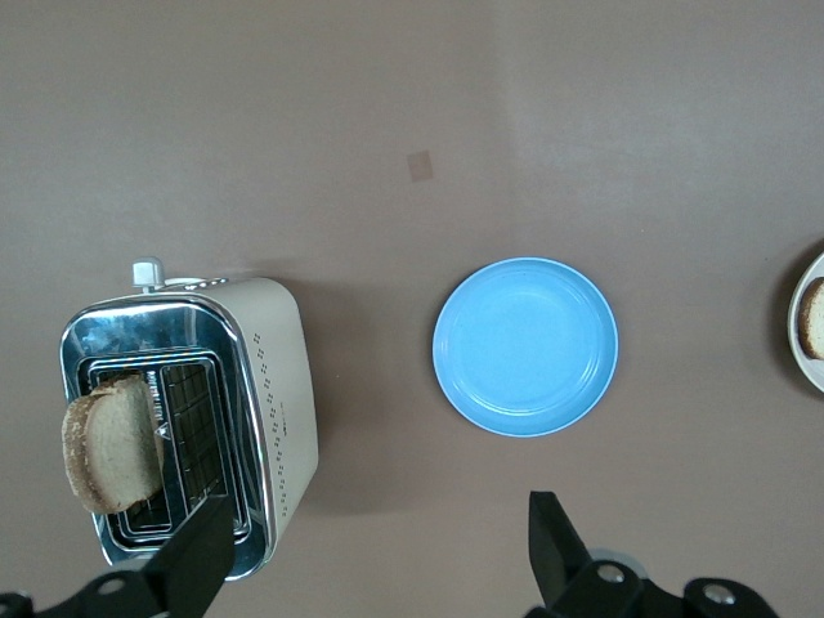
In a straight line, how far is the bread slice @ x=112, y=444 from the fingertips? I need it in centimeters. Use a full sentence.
The distance from the fingertips to the bread slice @ x=112, y=444 is 30.6 centimeters.
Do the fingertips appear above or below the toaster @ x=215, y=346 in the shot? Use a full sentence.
In the shot, the fingertips are below the toaster @ x=215, y=346.
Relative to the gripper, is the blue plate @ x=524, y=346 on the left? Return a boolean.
false
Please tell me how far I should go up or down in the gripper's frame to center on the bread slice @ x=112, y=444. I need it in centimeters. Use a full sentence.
In the gripper frame, the vertical correction needed to align with the bread slice @ x=112, y=444 is 5.5 centimeters down.
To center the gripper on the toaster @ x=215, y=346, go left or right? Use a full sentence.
In the photo, the toaster @ x=215, y=346 is found to the left of the gripper.
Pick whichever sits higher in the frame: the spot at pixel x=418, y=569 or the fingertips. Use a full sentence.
In the frame, the fingertips appear higher than the spot at pixel x=418, y=569.
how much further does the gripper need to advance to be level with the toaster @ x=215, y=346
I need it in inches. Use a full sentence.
Along the gripper's pointing direction, the toaster @ x=215, y=346 lies ahead of the fingertips by 8.7 inches.
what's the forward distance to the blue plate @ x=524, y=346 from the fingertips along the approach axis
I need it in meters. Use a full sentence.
Along where the gripper points, the separation between its tips and the blue plate @ x=524, y=346 is 0.388 meters.
